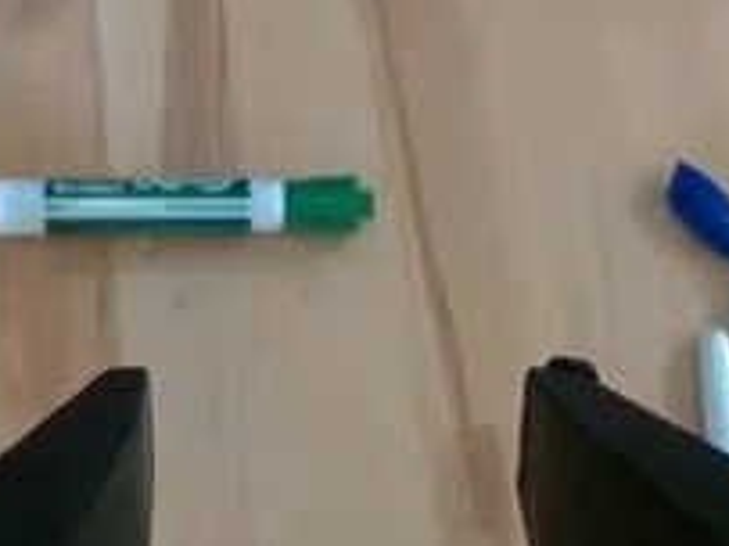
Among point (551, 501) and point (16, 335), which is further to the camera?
point (16, 335)

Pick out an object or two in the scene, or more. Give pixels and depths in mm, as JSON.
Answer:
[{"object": "green-capped marker", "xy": [177, 206], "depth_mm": 361}]

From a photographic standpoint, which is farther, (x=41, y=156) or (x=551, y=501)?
(x=41, y=156)

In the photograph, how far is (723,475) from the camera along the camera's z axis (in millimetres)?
87

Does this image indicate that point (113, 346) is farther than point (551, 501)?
Yes

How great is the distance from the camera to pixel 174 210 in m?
0.361

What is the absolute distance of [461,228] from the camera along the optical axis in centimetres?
38.4

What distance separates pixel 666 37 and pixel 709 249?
7.9 centimetres

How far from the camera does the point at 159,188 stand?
362 millimetres

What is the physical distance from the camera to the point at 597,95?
0.406 meters

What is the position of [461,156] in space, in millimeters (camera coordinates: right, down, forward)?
(31, -39, 393)

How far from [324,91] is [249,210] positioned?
0.059 m

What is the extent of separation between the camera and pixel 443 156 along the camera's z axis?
0.393m

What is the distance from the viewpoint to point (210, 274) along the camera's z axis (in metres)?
0.371

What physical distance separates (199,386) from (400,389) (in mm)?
61

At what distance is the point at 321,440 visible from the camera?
0.355 meters

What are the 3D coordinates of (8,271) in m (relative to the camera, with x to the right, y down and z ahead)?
(-0.114, -0.001, 0.365)

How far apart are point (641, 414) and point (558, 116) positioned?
0.311m
